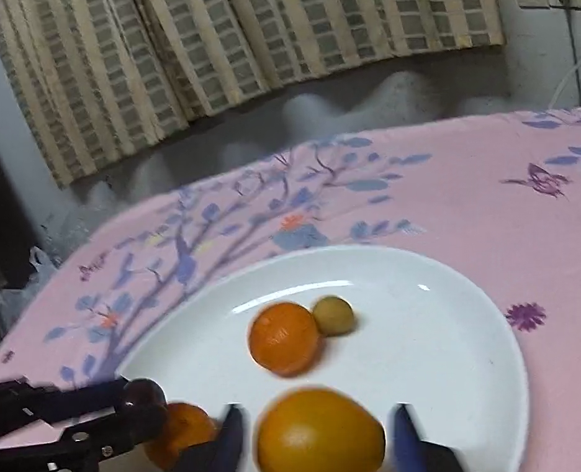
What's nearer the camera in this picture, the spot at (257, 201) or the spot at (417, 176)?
spot at (417, 176)
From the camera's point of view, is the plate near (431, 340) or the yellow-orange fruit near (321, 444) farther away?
plate
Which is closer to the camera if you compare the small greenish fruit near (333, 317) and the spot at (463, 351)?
spot at (463, 351)
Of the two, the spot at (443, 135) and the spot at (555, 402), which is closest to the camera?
spot at (555, 402)
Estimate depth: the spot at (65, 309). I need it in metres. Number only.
0.464
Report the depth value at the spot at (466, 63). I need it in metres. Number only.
0.838
